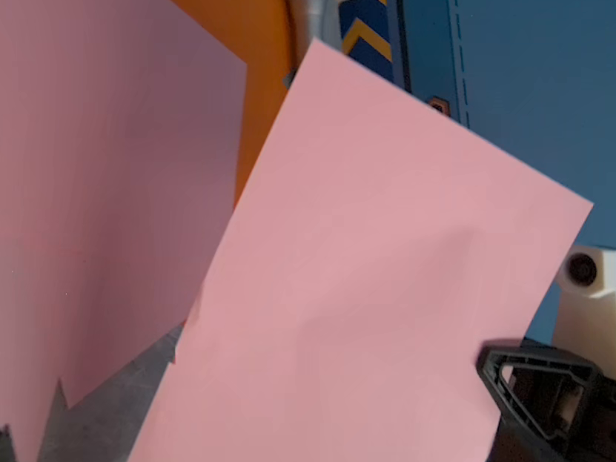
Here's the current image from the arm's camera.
[INFO] the point at (328, 447) depth from viewpoint: 0.299 m
[INFO] the point at (3, 343) depth from viewpoint: 0.277 m
[INFO] the point at (424, 46) depth from viewpoint: 0.742 m
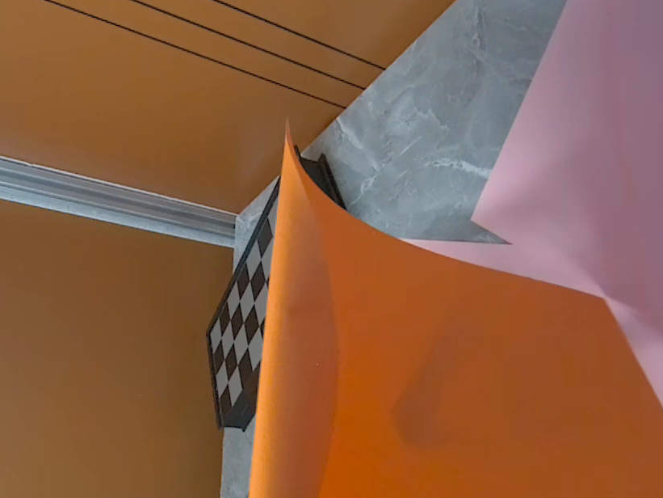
[INFO] the point at (472, 164) depth from viewpoint: 0.444 m
[INFO] the point at (96, 209) depth from viewpoint: 0.814 m
[INFO] the point at (69, 241) depth from viewpoint: 0.789 m
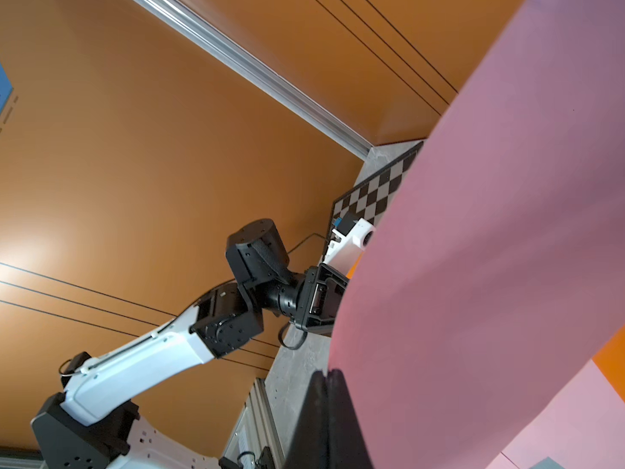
[INFO] the point at (254, 228) depth from viewpoint: 0.387 m
[INFO] the point at (209, 122) depth from viewpoint: 0.732 m
[INFO] the point at (186, 459) depth from viewpoint: 0.518 m
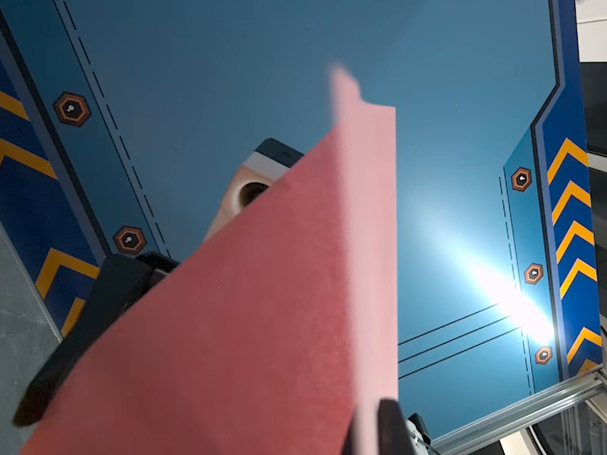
[INFO] the point at (450, 110) depth from viewpoint: 0.680 m
[INFO] the point at (296, 122) depth from viewpoint: 0.672 m
[INFO] the point at (109, 103) depth from viewpoint: 0.649 m
